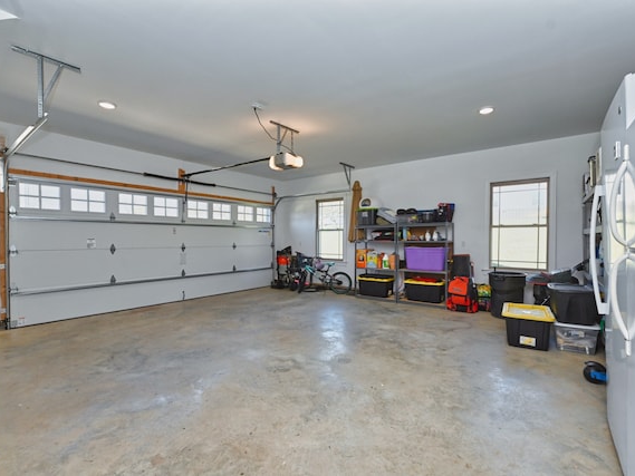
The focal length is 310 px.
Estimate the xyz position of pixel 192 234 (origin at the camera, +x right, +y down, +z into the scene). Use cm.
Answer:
(-253, -7, 647)

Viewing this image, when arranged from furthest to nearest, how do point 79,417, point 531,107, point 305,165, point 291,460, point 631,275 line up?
point 305,165 → point 531,107 → point 79,417 → point 291,460 → point 631,275

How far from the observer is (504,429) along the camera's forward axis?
201 cm

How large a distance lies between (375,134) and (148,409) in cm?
420

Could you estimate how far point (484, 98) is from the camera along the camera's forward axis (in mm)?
3442

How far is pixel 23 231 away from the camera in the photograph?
4.55 metres

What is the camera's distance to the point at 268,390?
2.58 m

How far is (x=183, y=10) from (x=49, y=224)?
166 inches

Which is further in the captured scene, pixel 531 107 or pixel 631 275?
pixel 531 107

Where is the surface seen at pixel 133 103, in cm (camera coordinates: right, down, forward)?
(-210, -154, 366)

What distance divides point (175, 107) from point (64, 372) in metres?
2.98

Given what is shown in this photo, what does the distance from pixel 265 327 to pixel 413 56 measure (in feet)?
11.9

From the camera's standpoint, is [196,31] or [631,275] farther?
[196,31]

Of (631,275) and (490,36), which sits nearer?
(631,275)

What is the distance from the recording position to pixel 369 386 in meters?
2.62

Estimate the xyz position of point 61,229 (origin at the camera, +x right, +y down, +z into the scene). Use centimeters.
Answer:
(-385, -13, 487)

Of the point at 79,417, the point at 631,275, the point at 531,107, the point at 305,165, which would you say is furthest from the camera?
the point at 305,165

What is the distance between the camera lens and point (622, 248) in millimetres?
1634

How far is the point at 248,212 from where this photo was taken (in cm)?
764

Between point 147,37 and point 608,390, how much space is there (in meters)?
4.12

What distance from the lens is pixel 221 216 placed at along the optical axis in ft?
23.1

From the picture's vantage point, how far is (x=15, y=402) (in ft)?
8.04

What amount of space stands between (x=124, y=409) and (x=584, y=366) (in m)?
4.04
